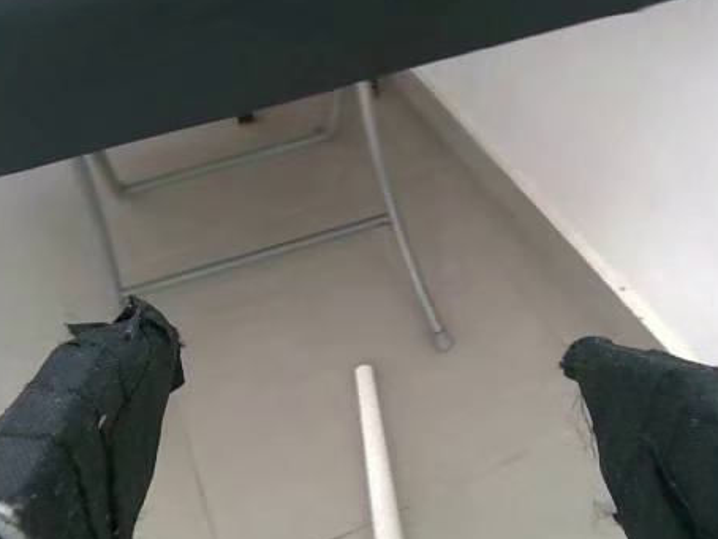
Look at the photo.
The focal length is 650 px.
The distance from the camera to the point at (120,35) exceeds that to the point at (704,462) by 22.5 centimetres.
The distance from the camera to the point at (668,459) is 7.7 centimetres.
From the viewpoint of this photo, the point at (435,332) is 99.4 centimetres away.
The distance from the camera to the point at (340,418) is 91.5 centimetres.
Looking at the point at (404,10) and the point at (468,334), the camera sits closer to the point at (404,10).
The Euclidean distance from the point at (668,459) to the point at (468,334) measures 92.5 centimetres.
The Euclidean distance from the point at (120,35) to the point at (340,418) measures 70.2 centimetres.
